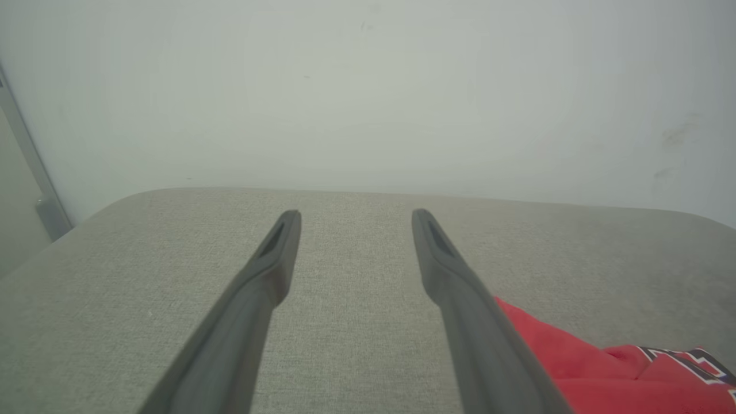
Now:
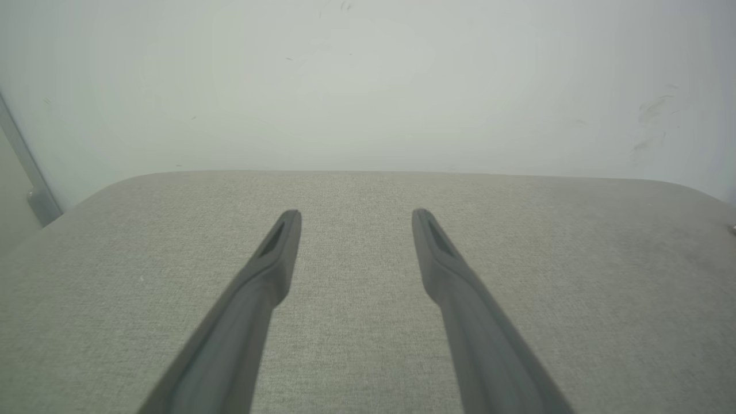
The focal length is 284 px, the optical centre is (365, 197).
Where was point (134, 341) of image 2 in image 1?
[139, 388]
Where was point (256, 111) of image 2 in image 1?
[271, 129]
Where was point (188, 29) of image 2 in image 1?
[206, 45]
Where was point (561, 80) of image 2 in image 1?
[582, 106]
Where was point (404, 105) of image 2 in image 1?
[420, 127]
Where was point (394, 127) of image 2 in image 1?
[409, 148]
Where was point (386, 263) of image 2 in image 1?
[407, 304]
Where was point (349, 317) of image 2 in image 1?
[369, 369]
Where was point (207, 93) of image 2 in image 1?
[222, 109]
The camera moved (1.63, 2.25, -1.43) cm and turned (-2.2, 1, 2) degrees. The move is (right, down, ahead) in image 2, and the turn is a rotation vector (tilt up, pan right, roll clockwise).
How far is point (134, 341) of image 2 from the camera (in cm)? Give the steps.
Match in image 1: (139, 388)
Lens distortion: too large to triangulate
Estimated depth ≈ 20.3 cm
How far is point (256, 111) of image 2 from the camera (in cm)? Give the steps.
Match in image 1: (271, 129)
Lens distortion: small
Without the rotation = (271, 129) rotated by (2.2, -1, -2) degrees = (262, 120)
Parallax in y = 120 - 111 = 9 px, too small to triangulate
Estimated depth ≈ 59.3 cm
